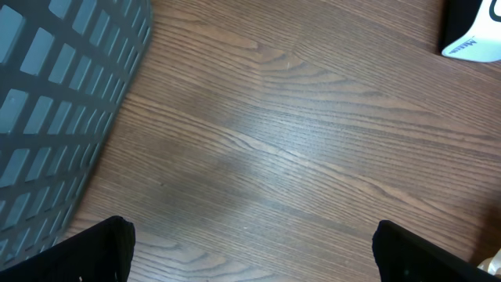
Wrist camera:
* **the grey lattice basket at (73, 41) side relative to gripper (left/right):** left
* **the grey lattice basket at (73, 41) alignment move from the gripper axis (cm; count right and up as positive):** [-12, 6]
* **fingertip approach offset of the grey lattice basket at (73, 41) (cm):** 11
